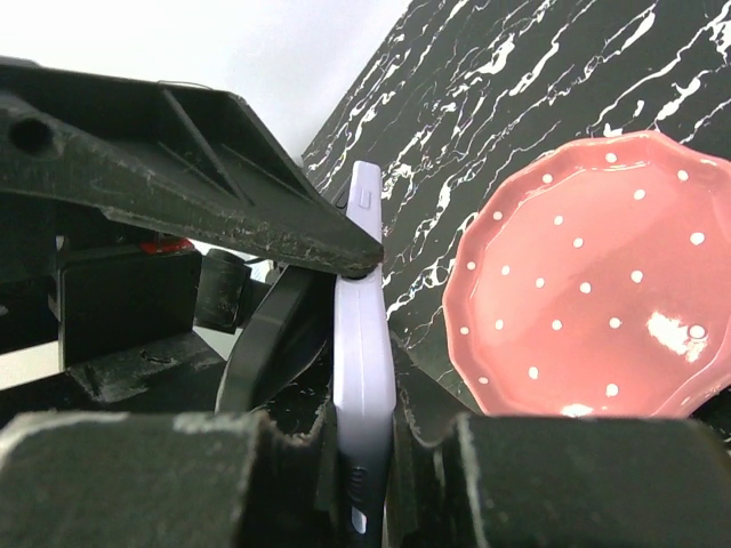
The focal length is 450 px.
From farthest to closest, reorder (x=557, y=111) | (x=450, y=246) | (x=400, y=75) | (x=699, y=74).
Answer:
(x=400, y=75) > (x=450, y=246) > (x=557, y=111) > (x=699, y=74)

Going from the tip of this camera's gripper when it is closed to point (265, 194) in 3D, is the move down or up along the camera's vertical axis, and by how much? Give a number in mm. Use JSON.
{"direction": "up", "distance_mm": 42}

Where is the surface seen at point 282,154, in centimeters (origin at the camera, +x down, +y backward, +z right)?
(-3.8, -13.5, -2.6)

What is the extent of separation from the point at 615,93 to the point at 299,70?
0.477 metres

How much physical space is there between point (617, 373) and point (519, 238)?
0.118 meters

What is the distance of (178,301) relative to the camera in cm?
17.7

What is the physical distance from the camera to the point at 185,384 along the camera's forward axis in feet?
0.525

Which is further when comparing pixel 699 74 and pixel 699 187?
pixel 699 74

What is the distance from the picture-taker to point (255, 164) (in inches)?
5.46

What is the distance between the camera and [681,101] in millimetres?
274

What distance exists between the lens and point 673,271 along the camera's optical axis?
0.241 metres

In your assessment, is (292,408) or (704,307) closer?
(292,408)

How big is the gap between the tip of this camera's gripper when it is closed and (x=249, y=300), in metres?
0.392

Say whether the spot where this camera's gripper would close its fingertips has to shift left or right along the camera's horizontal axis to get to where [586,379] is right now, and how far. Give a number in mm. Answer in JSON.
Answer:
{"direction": "right", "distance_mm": 128}

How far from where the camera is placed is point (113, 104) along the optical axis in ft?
0.391

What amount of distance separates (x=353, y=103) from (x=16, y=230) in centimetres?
55.9

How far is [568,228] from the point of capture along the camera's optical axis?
298 mm

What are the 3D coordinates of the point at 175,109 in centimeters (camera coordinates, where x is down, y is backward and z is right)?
(-4.8, -12.5, -5.5)

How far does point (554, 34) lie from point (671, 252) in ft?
0.750

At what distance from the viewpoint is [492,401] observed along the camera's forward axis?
0.293 m

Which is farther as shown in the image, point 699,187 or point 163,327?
point 699,187

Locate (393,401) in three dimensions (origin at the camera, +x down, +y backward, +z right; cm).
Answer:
(2.3, -8.5, 0.4)

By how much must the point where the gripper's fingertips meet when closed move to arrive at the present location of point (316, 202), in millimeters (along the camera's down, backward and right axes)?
(-41, 22, -13)

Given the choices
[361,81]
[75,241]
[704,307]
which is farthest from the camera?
[361,81]

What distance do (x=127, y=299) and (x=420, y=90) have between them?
0.432 meters

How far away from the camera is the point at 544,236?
310 mm

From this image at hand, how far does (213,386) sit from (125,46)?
0.611 meters
